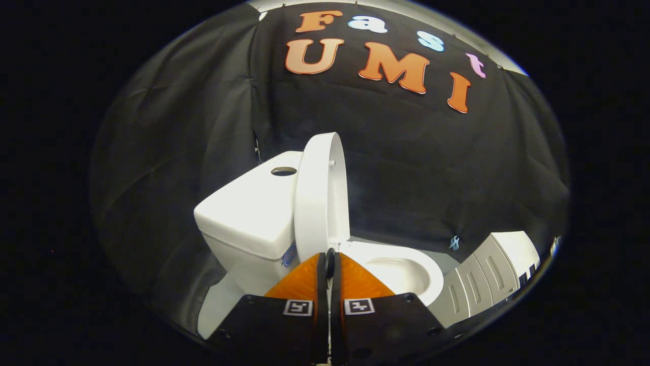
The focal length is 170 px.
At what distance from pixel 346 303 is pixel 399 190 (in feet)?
3.263

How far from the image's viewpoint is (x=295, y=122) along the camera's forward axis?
88.1cm

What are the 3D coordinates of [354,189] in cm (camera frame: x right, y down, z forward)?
(15.2, 0.0, 102.3)

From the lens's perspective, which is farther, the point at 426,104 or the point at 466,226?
the point at 466,226

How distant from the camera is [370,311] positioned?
5.8 centimetres

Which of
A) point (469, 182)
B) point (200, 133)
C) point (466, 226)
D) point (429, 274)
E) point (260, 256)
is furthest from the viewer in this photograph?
point (466, 226)

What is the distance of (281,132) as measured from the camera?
0.931 m

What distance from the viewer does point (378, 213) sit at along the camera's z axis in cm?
108.0

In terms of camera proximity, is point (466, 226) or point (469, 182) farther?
point (466, 226)

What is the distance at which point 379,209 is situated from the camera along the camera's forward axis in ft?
3.482

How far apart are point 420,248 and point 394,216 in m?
0.443

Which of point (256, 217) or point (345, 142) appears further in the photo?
point (345, 142)

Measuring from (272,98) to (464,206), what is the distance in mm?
1548

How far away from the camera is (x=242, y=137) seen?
80.7 cm

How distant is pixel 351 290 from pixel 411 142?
93.1 centimetres

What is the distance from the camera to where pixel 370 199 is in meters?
1.035

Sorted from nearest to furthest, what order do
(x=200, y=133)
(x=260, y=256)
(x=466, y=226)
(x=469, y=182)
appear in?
(x=260, y=256), (x=200, y=133), (x=469, y=182), (x=466, y=226)

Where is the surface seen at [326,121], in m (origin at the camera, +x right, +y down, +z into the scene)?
(-0.016, -0.430, 0.846)

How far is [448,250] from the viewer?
1089 mm

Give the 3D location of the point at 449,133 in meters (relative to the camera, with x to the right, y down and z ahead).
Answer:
(0.705, -0.382, 0.739)

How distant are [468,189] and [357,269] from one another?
1.201m

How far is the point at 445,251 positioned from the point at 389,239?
0.588m

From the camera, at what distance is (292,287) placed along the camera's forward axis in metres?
0.088
